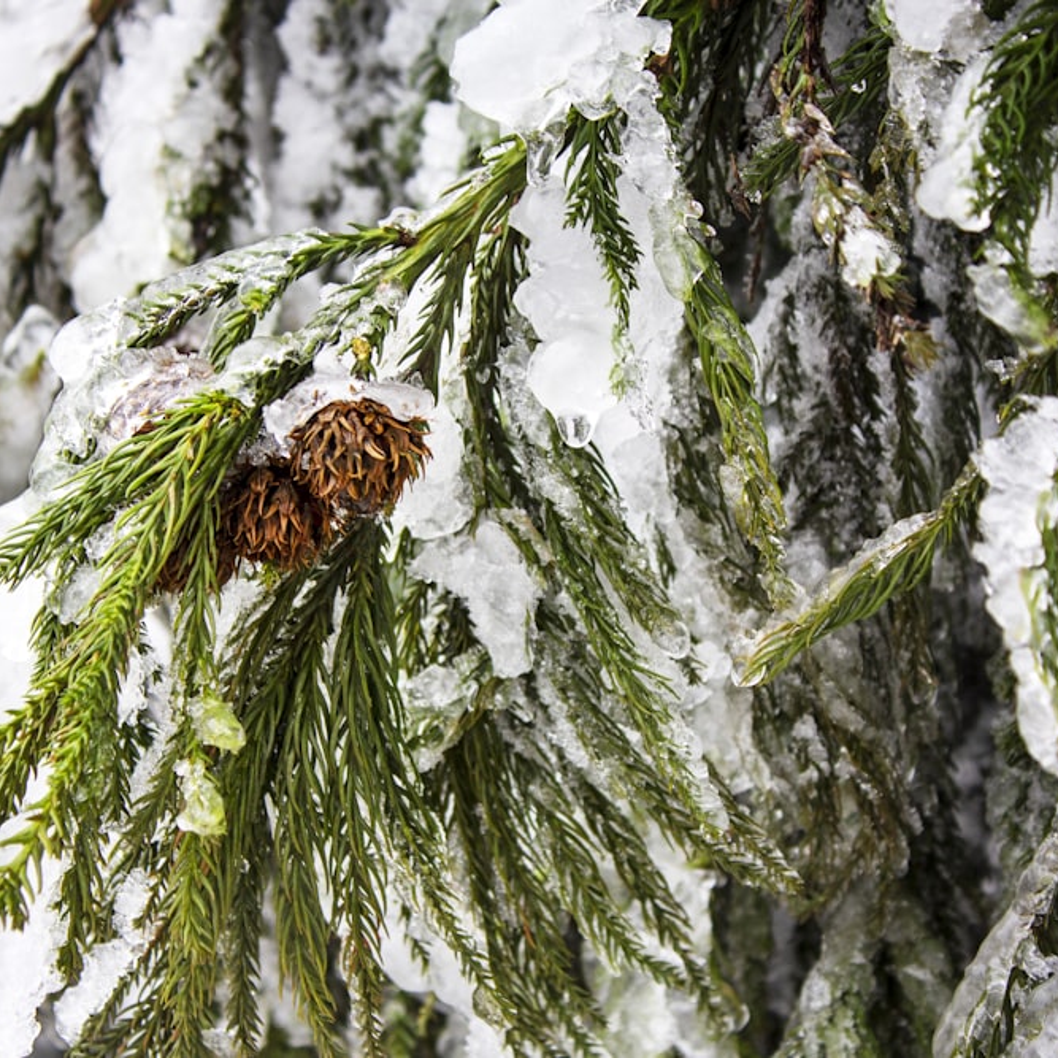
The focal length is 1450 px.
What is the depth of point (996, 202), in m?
0.194
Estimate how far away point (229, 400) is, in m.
0.197
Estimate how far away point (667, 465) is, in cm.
25.9
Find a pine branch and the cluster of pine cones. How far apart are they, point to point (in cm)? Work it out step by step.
Pine branch: at (738, 424), depth: about 20.9 cm
Cluster of pine cones: at (313, 487), depth: about 19.7 cm
Gap in the image plane: about 6.1 cm
Depth gap = 20.9 - 19.7 = 1.2 cm
Straight-line distance = sqrt(gap in the image plane^2 + depth gap^2) = sqrt(6.1^2 + 1.2^2) = 6.2 cm
